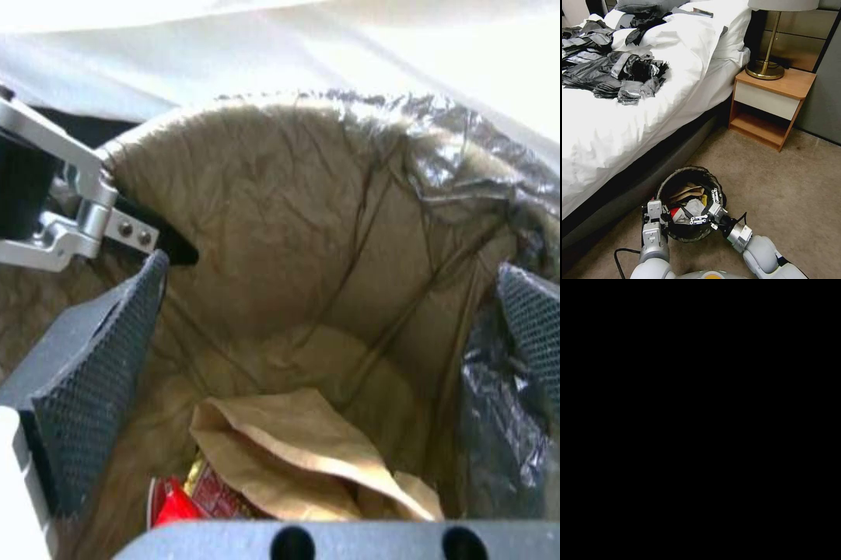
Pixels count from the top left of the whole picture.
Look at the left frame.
(1) delta depth the spot at (530, 48) vs the spot at (544, 333)? Measure in centimeters. Return JSON.
Solution: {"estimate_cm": 17.8}
(2) delta depth the spot at (386, 25) vs the spot at (534, 325)? Measure in centimeters. Return JSON.
Solution: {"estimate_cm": 17.6}
(3) Where along the depth axis is the spot at (381, 44), counting from the camera? Measure in centimeters. Return JSON.
Solution: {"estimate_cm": 28.1}
(4) Depth estimate for the spot at (451, 25), please. Measure in centimeters. Return JSON.
Solution: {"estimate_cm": 27.5}
(5) distance from camera to the spot at (352, 76)? Measure in centimeters. Return JSON.
Solution: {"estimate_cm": 29.2}
(6) How distant is the spot at (352, 76) from the spot at (530, 48)? Measure in centimeters. Return JSON.
Solution: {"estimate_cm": 13.7}
(7) The spot at (544, 333) is how far from the spot at (534, 325)? Measure in centimeters. Return JSON.
Solution: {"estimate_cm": 0.4}
